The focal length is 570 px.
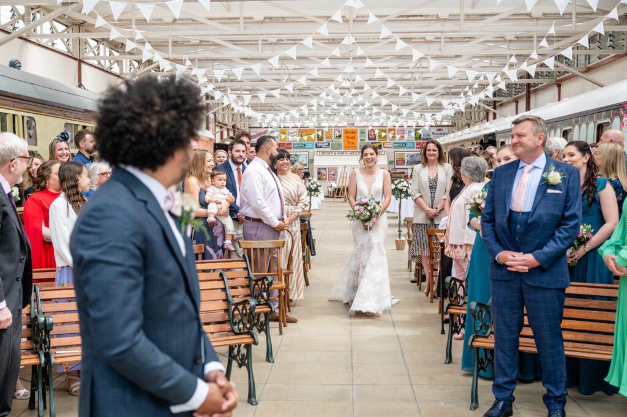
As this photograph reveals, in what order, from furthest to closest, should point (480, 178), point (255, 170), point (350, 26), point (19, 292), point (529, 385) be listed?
1. point (350, 26)
2. point (255, 170)
3. point (480, 178)
4. point (529, 385)
5. point (19, 292)

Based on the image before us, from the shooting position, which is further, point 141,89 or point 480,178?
point 480,178

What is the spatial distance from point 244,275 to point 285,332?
1254 mm

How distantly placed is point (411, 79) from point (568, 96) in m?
5.83

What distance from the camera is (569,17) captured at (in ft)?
47.0

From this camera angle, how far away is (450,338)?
457 centimetres

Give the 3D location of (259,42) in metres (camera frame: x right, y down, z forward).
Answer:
(-1.35, -4.14, 14.18)

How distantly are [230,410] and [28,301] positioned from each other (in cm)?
251

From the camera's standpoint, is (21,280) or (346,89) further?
(346,89)

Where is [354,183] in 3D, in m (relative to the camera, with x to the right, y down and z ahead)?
(0.47, -0.29, 6.48)

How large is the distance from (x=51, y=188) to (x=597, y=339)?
4.25 m

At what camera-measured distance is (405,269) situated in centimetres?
924

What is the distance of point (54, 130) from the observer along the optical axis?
876 cm

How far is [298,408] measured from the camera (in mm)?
3760

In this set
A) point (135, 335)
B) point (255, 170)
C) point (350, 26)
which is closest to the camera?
point (135, 335)

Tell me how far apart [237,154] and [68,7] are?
16.9ft

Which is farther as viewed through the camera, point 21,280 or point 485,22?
point 485,22

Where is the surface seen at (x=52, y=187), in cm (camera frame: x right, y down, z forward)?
(-213, -17, 463)

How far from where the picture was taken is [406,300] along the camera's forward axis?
695 centimetres

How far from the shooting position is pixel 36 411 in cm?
366

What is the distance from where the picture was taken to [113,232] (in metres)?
1.34

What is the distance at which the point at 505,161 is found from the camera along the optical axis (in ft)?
17.0

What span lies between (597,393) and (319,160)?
107ft
